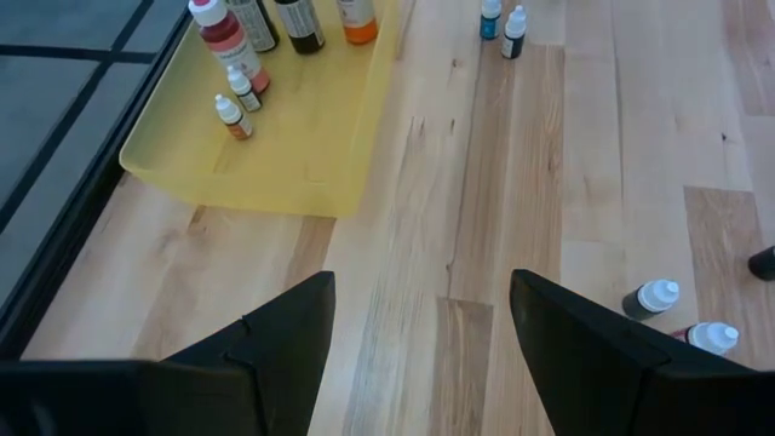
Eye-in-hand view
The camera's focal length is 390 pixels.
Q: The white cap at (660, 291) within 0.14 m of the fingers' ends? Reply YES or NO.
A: NO
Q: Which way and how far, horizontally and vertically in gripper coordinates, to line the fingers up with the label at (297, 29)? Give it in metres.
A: Go 0.103 m left and 0.102 m up.
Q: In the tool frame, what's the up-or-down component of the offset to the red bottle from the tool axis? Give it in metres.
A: You need 0.095 m up.
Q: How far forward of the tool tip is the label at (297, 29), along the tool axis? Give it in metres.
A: 0.330 m more.
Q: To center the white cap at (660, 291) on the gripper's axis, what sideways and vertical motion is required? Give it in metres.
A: Go 0.149 m right and 0.061 m down.
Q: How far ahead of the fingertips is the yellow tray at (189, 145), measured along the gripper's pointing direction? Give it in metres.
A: Roughly 0.281 m.
